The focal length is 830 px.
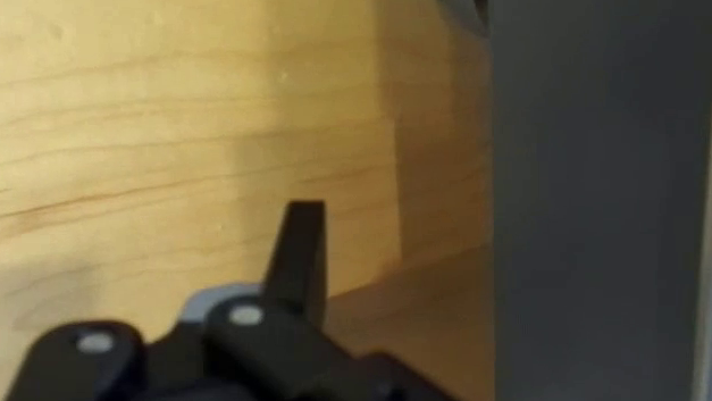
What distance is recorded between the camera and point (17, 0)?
29.2 centimetres

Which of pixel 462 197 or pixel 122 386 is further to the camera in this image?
pixel 462 197

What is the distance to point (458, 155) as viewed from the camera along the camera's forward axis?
0.409m

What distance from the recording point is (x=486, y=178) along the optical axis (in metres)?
0.423

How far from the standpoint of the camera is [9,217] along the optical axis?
315 mm

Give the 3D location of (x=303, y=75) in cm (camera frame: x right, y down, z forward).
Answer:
(-2.2, -5.4, 35.5)

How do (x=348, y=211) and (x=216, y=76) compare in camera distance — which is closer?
(x=216, y=76)

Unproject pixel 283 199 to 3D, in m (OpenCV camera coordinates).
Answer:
(-0.032, -0.001, 0.370)

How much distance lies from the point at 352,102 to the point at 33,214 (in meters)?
0.139

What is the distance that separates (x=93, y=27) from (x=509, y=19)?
15.6cm

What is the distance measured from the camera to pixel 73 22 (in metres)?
0.303

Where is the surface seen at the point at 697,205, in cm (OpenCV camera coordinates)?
(8.2, 0.1, 19.7)

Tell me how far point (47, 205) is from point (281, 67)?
10.6 cm

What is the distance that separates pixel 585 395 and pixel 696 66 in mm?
119

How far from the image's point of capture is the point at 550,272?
0.853ft

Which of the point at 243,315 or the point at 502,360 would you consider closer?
the point at 243,315

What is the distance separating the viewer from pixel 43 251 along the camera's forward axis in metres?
0.326

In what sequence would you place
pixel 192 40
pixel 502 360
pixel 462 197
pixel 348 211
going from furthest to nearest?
1. pixel 462 197
2. pixel 348 211
3. pixel 192 40
4. pixel 502 360

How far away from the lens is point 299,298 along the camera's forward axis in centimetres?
12.7

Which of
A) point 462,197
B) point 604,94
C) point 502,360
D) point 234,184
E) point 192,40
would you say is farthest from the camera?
point 462,197

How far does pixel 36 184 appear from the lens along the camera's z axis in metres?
0.316

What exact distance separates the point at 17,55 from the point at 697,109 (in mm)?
229

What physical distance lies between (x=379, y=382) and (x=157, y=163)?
257 millimetres
